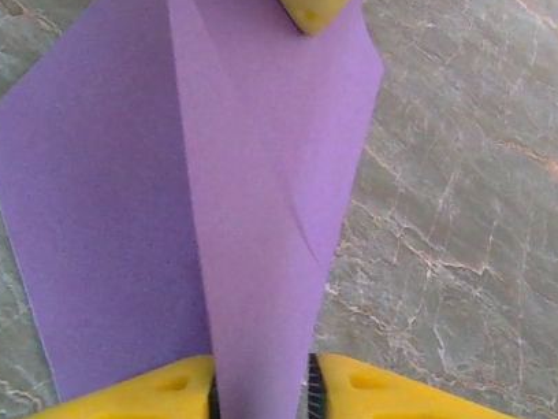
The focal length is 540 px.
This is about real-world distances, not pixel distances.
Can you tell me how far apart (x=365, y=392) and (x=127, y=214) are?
7.7 cm

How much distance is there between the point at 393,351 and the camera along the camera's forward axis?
5.80 inches

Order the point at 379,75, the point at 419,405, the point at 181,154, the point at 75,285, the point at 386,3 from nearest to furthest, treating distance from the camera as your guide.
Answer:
1. the point at 419,405
2. the point at 75,285
3. the point at 181,154
4. the point at 379,75
5. the point at 386,3

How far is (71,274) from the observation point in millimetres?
119

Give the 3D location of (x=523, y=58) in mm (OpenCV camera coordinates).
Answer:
(115, -71, 248)

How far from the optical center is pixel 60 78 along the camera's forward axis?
0.14 metres

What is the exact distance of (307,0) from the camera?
0.394 feet

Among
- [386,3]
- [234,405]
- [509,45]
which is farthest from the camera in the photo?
[509,45]

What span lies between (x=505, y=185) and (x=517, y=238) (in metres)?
0.02

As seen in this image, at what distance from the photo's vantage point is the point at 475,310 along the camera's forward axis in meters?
0.17

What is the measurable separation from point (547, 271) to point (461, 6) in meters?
0.13

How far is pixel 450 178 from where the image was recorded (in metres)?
0.19

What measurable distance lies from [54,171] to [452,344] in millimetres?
118

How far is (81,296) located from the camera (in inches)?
4.65

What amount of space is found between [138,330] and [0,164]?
0.166ft

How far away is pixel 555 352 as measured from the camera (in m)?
0.17

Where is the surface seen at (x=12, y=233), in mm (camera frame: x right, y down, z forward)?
(-59, 5, 118)

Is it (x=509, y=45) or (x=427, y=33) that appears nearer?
(x=427, y=33)

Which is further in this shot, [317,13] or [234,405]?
[317,13]

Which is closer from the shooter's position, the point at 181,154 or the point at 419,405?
the point at 419,405

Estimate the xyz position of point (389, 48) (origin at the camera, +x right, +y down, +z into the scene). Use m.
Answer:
(0.043, -0.063, 0.207)

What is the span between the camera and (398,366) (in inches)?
5.76

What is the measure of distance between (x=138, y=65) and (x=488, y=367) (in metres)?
0.13
